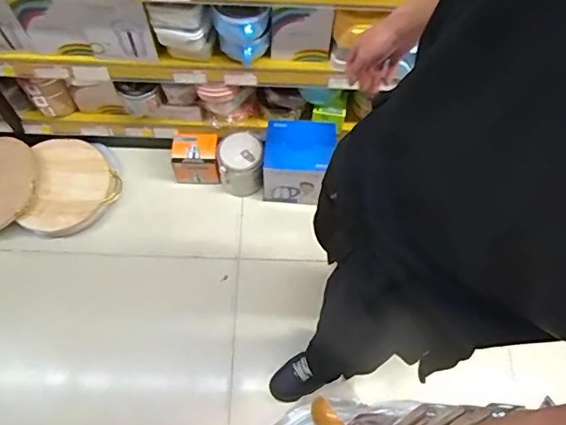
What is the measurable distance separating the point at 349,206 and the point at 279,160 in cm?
87.8

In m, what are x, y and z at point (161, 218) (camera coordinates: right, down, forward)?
(-0.376, 0.019, 1.541)

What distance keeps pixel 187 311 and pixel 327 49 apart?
2.724ft

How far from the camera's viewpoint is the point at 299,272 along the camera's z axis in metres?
1.482

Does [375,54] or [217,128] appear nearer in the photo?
[375,54]

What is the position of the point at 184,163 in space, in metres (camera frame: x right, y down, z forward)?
(-0.293, -0.147, 1.489)

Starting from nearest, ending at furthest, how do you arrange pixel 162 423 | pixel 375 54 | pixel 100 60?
pixel 375 54
pixel 100 60
pixel 162 423

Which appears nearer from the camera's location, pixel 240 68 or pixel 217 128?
pixel 240 68

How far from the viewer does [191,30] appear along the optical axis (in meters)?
1.151

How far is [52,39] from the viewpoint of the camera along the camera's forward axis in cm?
121.0

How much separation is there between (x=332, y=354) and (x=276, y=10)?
0.858 m

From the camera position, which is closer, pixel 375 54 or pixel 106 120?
pixel 375 54

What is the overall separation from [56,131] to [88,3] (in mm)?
530

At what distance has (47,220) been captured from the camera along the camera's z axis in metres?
1.433

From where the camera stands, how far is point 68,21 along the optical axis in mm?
1146

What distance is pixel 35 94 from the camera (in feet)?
4.447

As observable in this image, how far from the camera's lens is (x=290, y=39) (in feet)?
4.091

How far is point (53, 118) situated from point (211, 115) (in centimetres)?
46.2

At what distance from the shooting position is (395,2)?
1082 millimetres

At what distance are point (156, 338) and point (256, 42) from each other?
0.857 metres

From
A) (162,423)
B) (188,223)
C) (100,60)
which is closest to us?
(100,60)

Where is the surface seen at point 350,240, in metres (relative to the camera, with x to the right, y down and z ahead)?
(0.083, 0.035, 0.619)

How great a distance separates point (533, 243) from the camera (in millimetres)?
338
